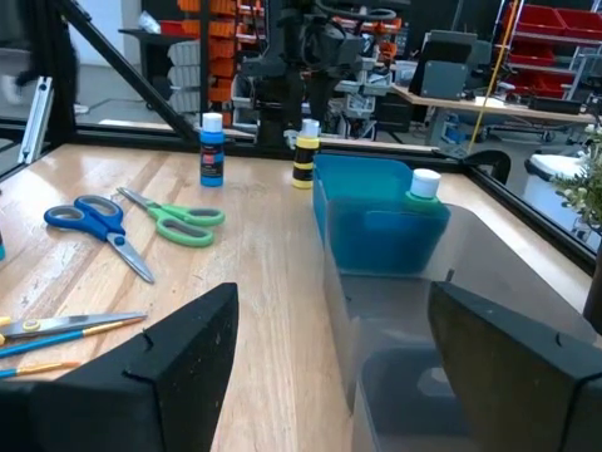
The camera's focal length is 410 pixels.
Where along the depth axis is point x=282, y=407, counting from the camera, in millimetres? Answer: That's 262 mm.
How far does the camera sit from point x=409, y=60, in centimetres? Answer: Around 245.2 cm.
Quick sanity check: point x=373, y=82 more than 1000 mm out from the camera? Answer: yes
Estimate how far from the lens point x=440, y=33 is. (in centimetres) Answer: The camera is 209.2 cm from point x=440, y=33.
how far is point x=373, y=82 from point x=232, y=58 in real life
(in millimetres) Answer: Around 912 mm, point to point.
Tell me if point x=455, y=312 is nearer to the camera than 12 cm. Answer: yes
